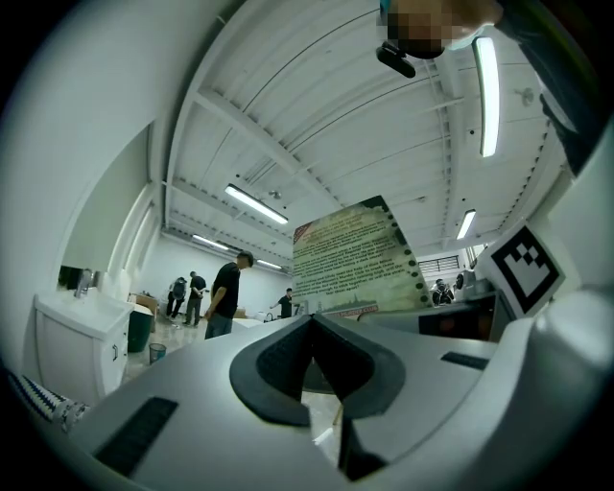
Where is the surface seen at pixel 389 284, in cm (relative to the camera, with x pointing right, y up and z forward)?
(9.4, -4.8, 15.5)

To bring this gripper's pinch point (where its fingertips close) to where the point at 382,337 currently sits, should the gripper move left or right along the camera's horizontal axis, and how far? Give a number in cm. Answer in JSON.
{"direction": "right", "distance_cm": 3.3}

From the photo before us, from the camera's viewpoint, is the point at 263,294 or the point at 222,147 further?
the point at 263,294

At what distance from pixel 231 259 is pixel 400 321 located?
5979mm

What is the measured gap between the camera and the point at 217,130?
4.429ft

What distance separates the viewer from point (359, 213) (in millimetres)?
226

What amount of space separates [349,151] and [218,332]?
2.687 m

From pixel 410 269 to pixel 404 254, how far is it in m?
0.021

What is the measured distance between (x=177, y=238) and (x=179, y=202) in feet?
5.841

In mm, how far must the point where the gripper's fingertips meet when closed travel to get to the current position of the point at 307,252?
140

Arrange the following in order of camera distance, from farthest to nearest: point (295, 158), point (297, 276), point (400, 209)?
1. point (400, 209)
2. point (295, 158)
3. point (297, 276)

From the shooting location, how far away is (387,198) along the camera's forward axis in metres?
2.257

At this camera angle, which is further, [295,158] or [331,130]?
[295,158]

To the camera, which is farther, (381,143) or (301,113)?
(381,143)

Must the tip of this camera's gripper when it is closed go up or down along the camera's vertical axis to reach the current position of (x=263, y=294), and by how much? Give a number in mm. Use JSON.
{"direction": "down", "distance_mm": 1983}

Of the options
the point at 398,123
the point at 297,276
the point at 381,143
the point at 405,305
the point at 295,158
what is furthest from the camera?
the point at 295,158

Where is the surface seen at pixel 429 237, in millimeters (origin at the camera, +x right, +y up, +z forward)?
(3234, 177, 3273)

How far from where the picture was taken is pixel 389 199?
7.544 feet

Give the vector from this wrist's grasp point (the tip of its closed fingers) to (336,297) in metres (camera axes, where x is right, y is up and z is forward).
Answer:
(0.026, -0.018, 0.071)

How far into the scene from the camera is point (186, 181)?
2.170 m

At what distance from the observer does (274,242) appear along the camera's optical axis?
14.931ft

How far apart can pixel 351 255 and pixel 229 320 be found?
6.023 feet

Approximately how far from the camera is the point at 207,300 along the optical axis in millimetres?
4226

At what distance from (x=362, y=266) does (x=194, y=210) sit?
4323 mm

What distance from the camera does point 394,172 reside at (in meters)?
1.750

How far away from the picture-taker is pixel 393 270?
0.522 feet

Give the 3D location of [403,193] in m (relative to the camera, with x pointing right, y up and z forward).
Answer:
(1.548, 0.843, 2.087)
